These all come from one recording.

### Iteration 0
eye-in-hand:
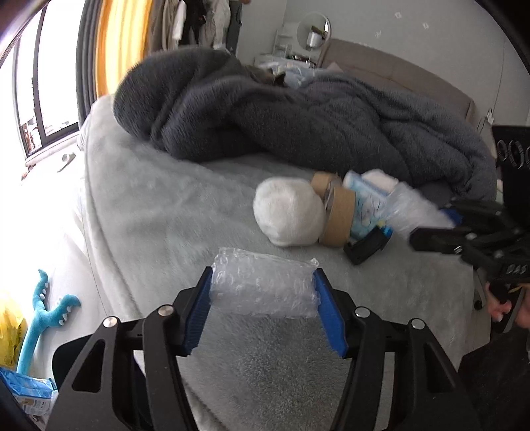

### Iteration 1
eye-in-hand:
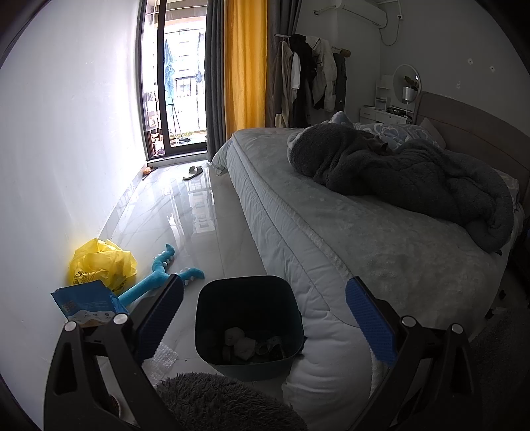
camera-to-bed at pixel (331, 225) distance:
39 centimetres.
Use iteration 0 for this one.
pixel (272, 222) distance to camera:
16 centimetres.
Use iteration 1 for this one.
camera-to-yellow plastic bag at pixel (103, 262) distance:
65 centimetres.
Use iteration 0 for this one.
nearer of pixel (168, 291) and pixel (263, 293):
Pixel (263, 293).
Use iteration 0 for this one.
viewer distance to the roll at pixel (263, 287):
10 centimetres.
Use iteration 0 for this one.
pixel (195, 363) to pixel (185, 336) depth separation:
4 centimetres.
